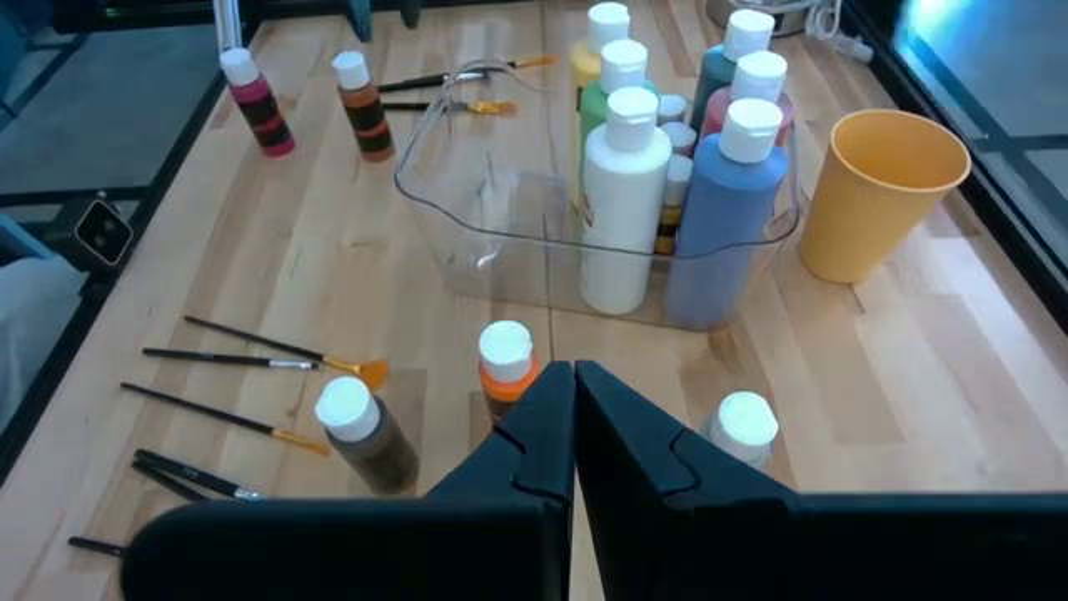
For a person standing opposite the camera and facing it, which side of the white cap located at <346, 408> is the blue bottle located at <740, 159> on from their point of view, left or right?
Left
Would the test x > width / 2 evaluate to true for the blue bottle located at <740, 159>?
Yes
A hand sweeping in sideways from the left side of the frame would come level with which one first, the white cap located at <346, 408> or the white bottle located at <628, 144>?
The white cap
